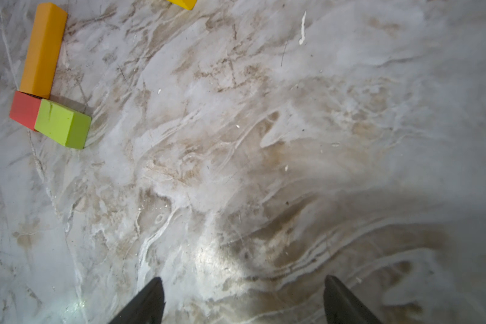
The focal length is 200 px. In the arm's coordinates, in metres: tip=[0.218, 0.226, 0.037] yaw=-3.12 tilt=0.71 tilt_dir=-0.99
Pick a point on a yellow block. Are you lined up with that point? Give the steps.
Yellow block: at (50, 14)
Where the gripper would land if lowered vertically: (263, 271)
Offset right in the picture: about -0.220 m
Offset up in the picture: about 0.211 m
Picture right, in the arm's axes = (cos(yaw), sin(yaw)) = (cos(-3.12), sin(-3.12)) = (-1.000, -0.022)
Picture up, in the arm's axes = (-sin(yaw), cos(yaw)) = (0.022, -1.000)
Move = offset right * picture right + offset up * picture up = -0.220 * (-1.000, -0.022) + 0.211 * (0.022, -1.000) = (0.225, -0.206) m
New position = tip + move = (0.218, 0.226) + (0.225, -0.206) = (0.443, 0.020) m
Distance to move = sqrt(0.225^2 + (-0.206)^2) = 0.305 m
Lined up (within 0.02 m)? 0.305 >= 0.02, so no
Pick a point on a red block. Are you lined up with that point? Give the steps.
Red block: at (26, 103)
Where the gripper would land if lowered vertically: (263, 271)
Offset right in the picture: about -0.251 m
Offset up in the picture: about 0.128 m
Picture right, in the arm's axes = (cos(yaw), sin(yaw)) = (cos(-3.12), sin(-3.12)) = (-1.000, -0.022)
Picture up, in the arm's axes = (-sin(yaw), cos(yaw)) = (0.022, -1.000)
Move = offset right * picture right + offset up * picture up = -0.251 * (-1.000, -0.022) + 0.128 * (0.022, -1.000) = (0.254, -0.122) m
New position = tip + move = (0.218, 0.226) + (0.254, -0.122) = (0.472, 0.104) m
Distance to move = sqrt(0.254^2 + (-0.122)^2) = 0.282 m
Lined up (within 0.02 m)? 0.282 >= 0.02, so no
